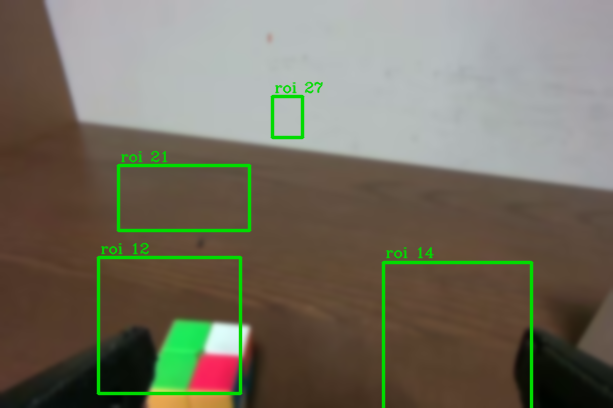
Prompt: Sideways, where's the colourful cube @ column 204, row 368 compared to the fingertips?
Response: left 2.8 inches

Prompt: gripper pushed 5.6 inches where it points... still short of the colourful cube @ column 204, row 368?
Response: no

